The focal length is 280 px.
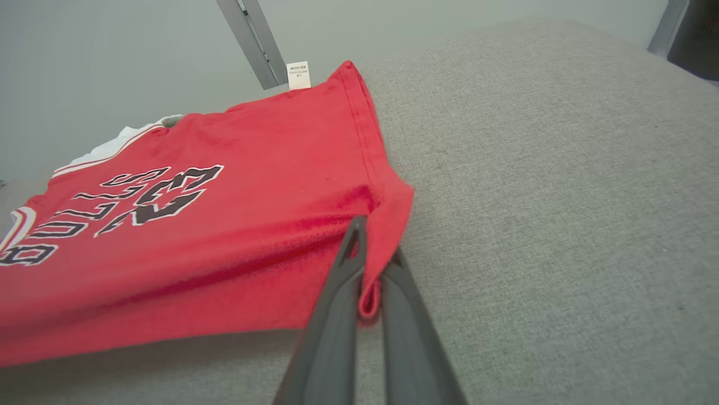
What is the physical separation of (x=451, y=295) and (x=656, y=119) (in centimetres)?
21.8

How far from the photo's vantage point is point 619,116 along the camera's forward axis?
21.1cm

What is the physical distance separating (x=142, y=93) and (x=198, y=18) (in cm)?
24.5

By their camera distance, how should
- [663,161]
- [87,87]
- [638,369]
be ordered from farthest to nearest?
1. [87,87]
2. [663,161]
3. [638,369]

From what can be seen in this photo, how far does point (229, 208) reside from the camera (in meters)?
0.20

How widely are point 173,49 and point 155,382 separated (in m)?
0.68

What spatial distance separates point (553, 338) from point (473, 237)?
65mm

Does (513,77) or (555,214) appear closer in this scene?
(555,214)

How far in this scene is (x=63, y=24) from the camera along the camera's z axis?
532 mm

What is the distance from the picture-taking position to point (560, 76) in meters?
0.26

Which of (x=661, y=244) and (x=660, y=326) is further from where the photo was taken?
(x=661, y=244)

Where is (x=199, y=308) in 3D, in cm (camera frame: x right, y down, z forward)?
(-8.6, 5.8, 14.8)

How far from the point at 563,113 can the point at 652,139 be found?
0.06 meters

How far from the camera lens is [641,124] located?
0.20 m

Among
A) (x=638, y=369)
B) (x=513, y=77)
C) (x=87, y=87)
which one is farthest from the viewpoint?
(x=87, y=87)

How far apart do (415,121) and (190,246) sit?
0.20m

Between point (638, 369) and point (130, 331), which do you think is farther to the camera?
point (130, 331)

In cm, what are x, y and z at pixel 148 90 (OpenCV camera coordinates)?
(-51.0, -26.7, 65.4)

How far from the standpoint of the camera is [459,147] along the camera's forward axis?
221mm

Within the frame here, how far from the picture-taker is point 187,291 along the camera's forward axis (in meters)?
0.15

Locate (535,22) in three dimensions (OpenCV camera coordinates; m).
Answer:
(0.238, -0.240, 0.364)

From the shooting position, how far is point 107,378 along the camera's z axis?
16.9cm

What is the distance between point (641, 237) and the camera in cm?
15.2
